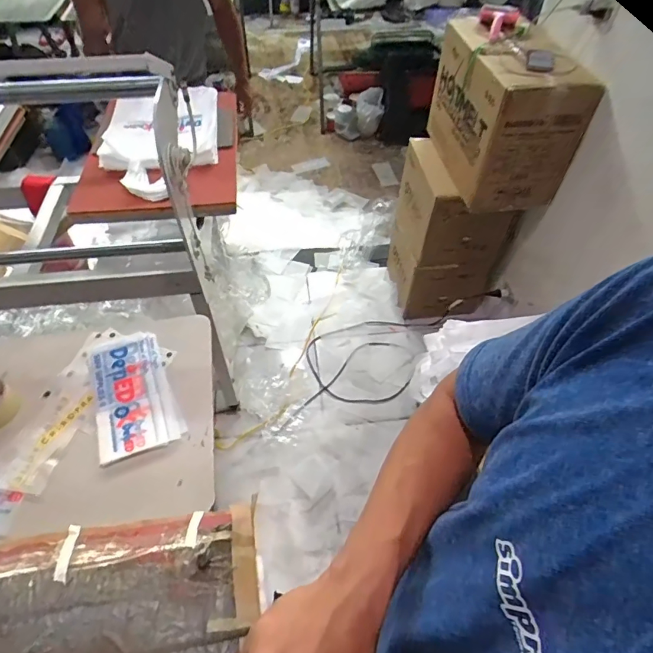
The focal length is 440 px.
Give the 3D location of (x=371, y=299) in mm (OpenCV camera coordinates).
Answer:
(194, -115, 1921)

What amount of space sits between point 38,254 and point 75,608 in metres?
0.80

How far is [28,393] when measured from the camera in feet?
2.54

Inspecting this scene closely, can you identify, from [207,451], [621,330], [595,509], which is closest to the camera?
[595,509]

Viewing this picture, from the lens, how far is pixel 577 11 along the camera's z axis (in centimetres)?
108.3

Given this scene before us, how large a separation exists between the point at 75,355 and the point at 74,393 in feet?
0.32

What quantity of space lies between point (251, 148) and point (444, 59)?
159.8 cm

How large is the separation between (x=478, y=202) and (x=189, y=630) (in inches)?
51.09

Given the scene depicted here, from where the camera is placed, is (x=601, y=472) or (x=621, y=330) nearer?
(x=601, y=472)

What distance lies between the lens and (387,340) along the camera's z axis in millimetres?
1775

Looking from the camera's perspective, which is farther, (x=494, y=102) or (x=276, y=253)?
(x=276, y=253)

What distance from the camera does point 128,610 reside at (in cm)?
46.0

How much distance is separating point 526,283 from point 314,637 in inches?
56.13

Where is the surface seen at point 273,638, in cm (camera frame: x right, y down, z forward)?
(-4.0, 23.4, 33.4)

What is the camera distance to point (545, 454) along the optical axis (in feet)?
0.91

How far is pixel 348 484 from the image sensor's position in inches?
56.13

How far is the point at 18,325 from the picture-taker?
1432 millimetres

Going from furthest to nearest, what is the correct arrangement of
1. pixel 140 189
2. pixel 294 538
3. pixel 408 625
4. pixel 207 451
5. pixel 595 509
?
pixel 294 538
pixel 140 189
pixel 207 451
pixel 408 625
pixel 595 509

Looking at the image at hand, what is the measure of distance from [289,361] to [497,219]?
0.89 m

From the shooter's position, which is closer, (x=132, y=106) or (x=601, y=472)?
(x=601, y=472)

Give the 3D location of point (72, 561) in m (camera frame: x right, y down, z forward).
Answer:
(-0.277, 0.256, 0.485)

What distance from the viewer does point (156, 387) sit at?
80.7 cm

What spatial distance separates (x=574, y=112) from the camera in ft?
3.83
